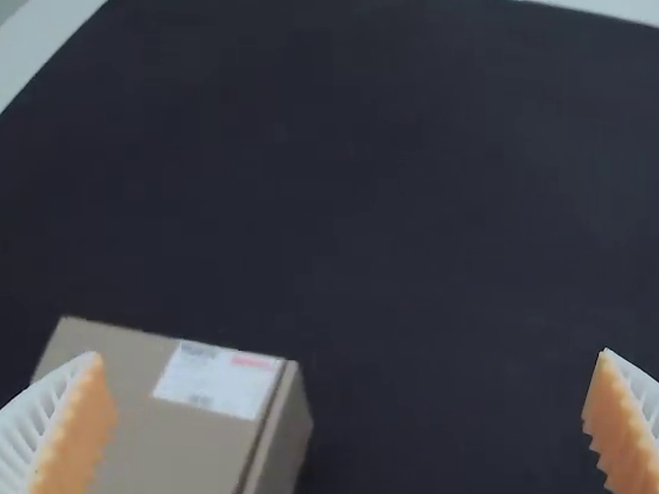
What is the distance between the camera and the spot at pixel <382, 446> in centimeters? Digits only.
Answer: 44.0
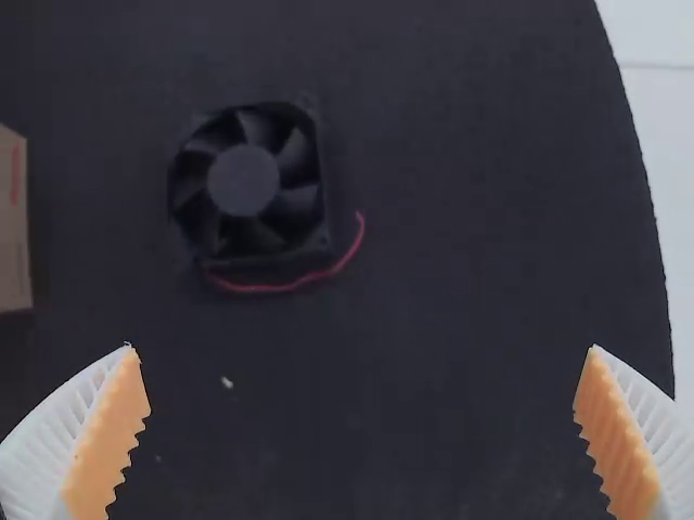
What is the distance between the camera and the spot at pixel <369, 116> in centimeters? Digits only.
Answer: 36.3
